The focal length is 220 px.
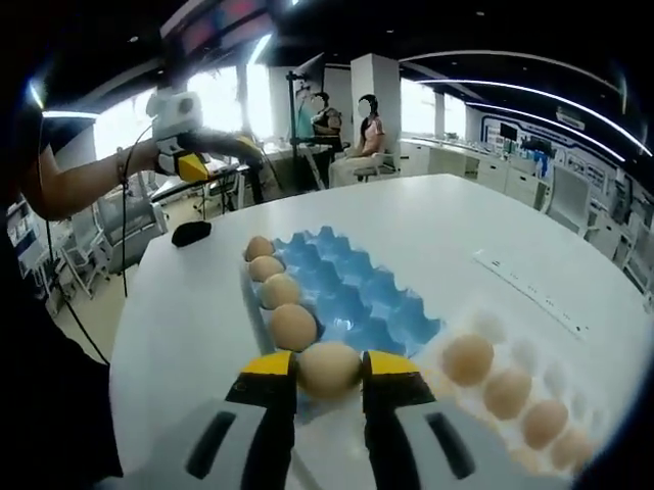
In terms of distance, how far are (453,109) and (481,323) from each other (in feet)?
24.30

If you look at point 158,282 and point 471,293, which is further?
point 158,282

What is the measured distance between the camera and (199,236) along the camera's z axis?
39.6 centimetres

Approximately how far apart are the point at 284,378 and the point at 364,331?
113 millimetres

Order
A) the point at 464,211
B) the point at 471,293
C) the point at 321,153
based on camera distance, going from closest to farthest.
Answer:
1. the point at 471,293
2. the point at 464,211
3. the point at 321,153

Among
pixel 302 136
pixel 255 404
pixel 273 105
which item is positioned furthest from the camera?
pixel 273 105

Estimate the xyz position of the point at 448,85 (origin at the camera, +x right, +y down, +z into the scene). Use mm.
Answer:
(3407, -4778, 4098)

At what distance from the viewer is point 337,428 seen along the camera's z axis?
0.336ft

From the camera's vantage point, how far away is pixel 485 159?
1.82 meters

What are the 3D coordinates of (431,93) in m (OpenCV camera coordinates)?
(2.959, -4.579, 4.482)

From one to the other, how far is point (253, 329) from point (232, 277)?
110 millimetres

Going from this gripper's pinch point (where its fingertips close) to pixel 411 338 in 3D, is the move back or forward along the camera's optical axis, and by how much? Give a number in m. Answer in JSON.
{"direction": "forward", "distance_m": 0.038}

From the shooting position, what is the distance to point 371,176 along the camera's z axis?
1.99 m

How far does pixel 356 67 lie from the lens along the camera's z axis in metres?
3.16

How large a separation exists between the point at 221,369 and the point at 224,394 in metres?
0.03

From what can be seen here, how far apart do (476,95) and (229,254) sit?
7590 mm

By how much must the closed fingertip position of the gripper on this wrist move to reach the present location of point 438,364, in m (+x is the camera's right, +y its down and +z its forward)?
(0.073, 0.034, 0.006)

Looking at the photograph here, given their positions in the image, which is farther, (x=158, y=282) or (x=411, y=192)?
(x=411, y=192)

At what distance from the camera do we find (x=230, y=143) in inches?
9.45

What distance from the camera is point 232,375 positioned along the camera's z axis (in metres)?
0.16

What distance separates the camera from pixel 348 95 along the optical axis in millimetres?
3928

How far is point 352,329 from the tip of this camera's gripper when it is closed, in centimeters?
5.6

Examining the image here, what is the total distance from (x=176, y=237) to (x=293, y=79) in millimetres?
1683

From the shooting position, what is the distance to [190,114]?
20.3cm

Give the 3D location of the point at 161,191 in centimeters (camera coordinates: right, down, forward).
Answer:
(-44.0, -15.5, 41.9)

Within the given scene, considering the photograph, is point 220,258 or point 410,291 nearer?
point 410,291

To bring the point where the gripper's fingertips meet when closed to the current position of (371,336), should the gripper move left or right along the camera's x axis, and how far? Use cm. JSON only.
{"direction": "right", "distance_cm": 2.4}
